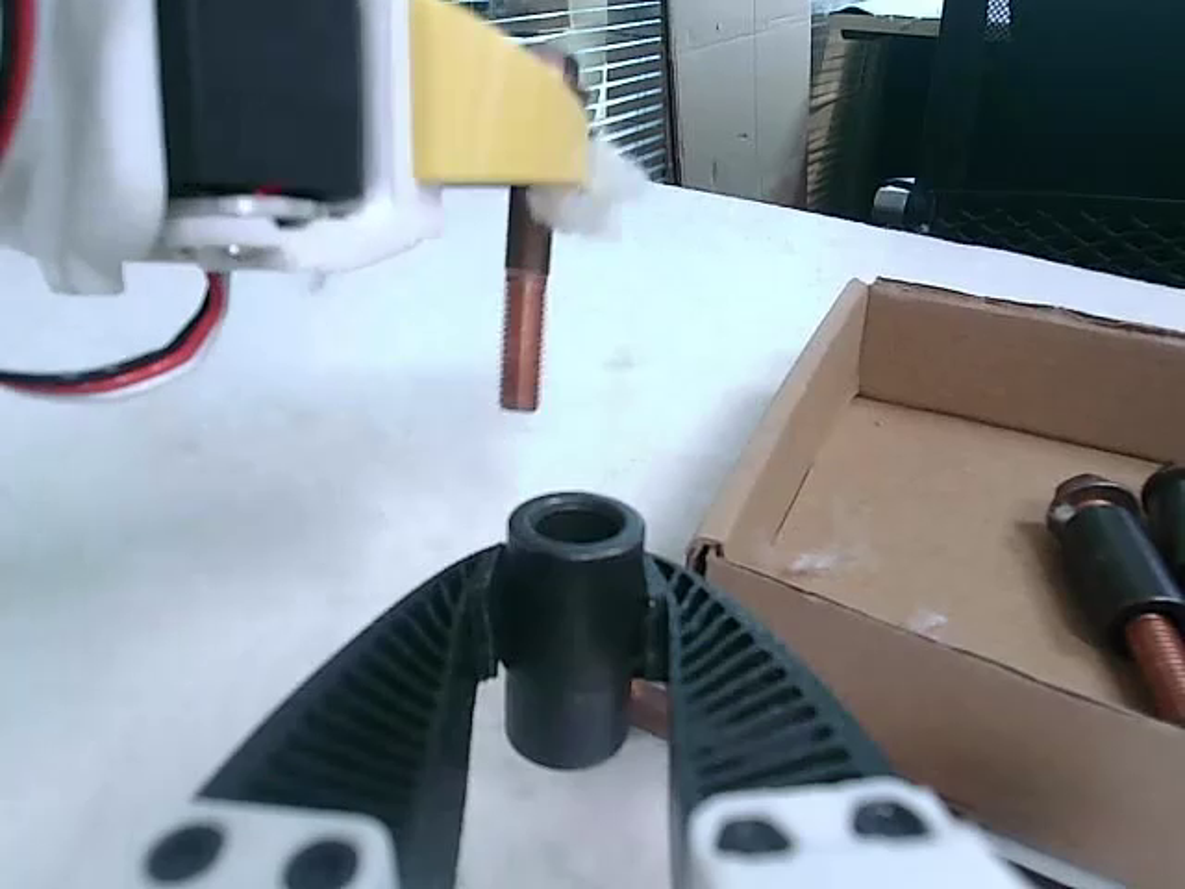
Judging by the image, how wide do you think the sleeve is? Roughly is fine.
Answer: 2 cm
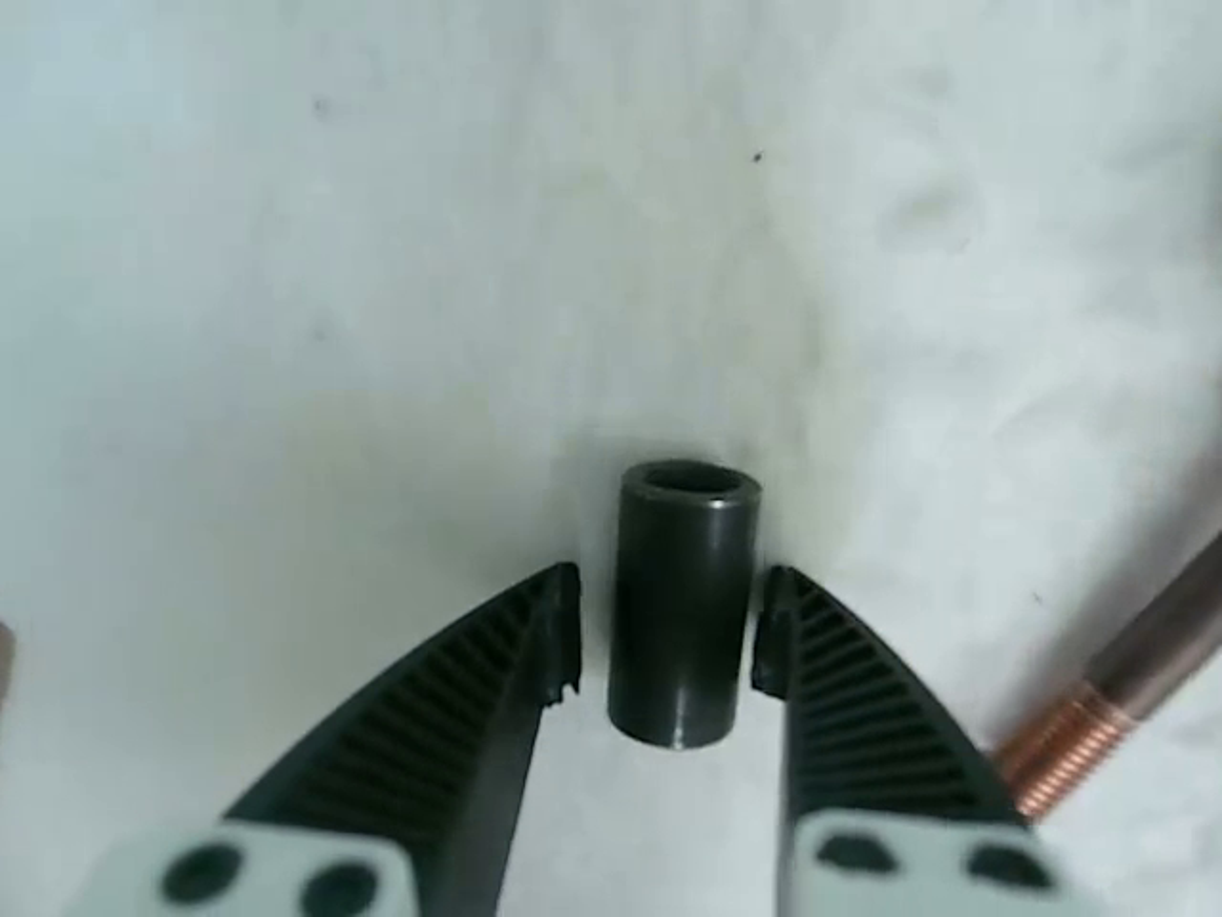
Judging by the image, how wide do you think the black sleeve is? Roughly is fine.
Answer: 2 cm
